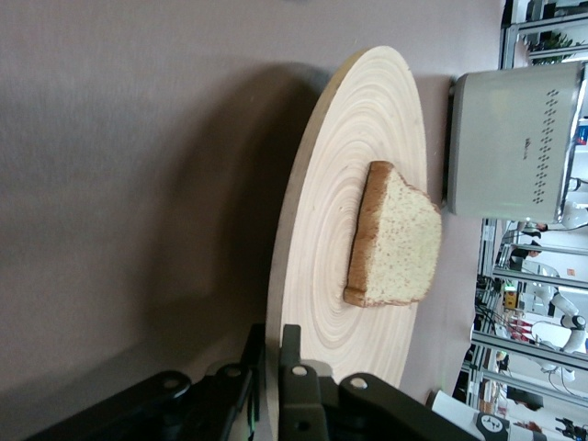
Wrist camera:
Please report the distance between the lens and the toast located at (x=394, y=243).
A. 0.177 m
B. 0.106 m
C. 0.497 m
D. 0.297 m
D
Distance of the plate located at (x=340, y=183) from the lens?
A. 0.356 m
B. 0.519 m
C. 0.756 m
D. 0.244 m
D
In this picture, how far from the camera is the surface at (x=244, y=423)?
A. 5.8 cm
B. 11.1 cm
B
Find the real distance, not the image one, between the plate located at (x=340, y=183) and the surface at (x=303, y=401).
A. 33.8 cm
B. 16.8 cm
B
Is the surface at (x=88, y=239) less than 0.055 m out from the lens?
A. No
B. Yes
A
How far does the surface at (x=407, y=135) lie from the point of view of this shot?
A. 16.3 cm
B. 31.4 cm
B
